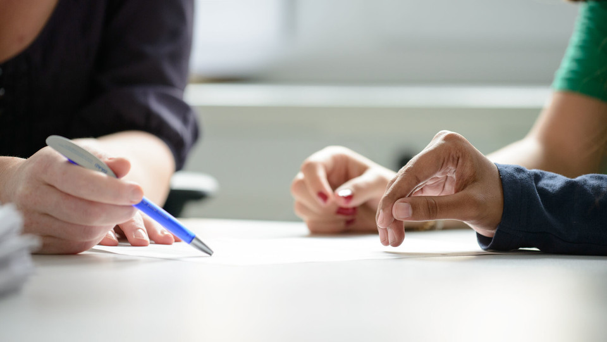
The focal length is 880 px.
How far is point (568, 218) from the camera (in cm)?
65.7
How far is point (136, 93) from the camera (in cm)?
91.2
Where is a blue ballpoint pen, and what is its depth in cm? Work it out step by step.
Pixel: (145, 202)
Opposite edges: (51, 135), (212, 254)
Size in pixels = sqrt((212 - 51)^2 + (254 - 135)^2) = 200 px
Actual size ≈ 13.1 cm
Depth = focal length * actual size / size in pixels = 880 * 13.1 / 200 = 57.6 cm
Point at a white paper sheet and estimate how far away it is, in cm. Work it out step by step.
Pixel: (296, 251)
Opposite edges: (91, 251), (483, 251)
Size in pixels = 483 - 91 = 392 px
Actual size ≈ 29.6 cm
Depth = focal length * actual size / size in pixels = 880 * 29.6 / 392 = 66.4 cm
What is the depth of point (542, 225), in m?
0.65
